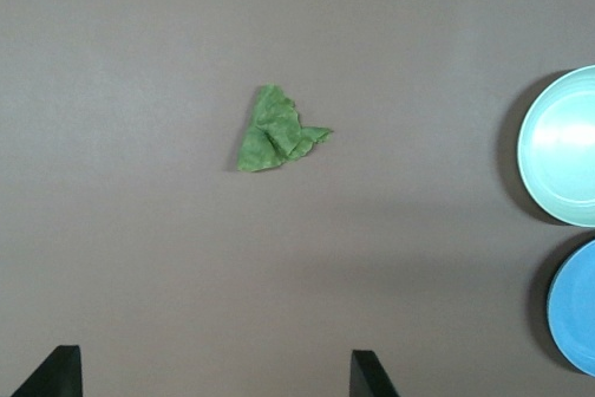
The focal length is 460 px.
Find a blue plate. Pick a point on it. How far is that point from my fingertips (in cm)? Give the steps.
Where the fingertips would meet: at (217, 372), depth ≈ 16.4 cm
Blue plate: at (584, 294), depth ≈ 59.0 cm
Ahead = object depth − fingertip depth = 59.0 − 16.4 = 42.6 cm
Right of the fingertips ≈ 45.2 cm
Down from the fingertips ≈ 6.3 cm
Straight-line distance = √(ahead² + right² + down²) = √(42.6² + 45.2² + 6.3²) = 62.4 cm
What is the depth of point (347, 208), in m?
0.595
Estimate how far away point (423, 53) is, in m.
0.574
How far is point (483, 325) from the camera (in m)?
0.606
